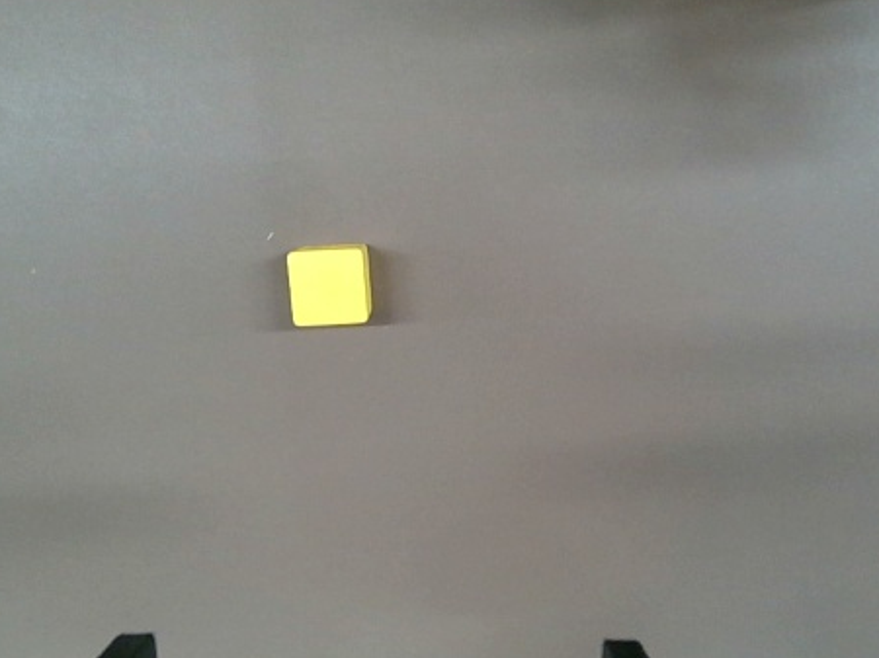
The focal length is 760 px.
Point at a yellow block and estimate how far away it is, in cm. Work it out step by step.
Position in the image: (329, 278)
Edge pixels: (291, 288), (370, 283)
Span in the image = √((370 − 291)² + (288 − 283)²) = 79 px
True span ≈ 5.2 cm
Depth = focal length × true span / span in the image = 760 × 5.2 / 79 = 50.0 cm
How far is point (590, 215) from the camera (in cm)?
53.7
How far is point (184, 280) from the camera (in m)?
0.544
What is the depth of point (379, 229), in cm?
53.7
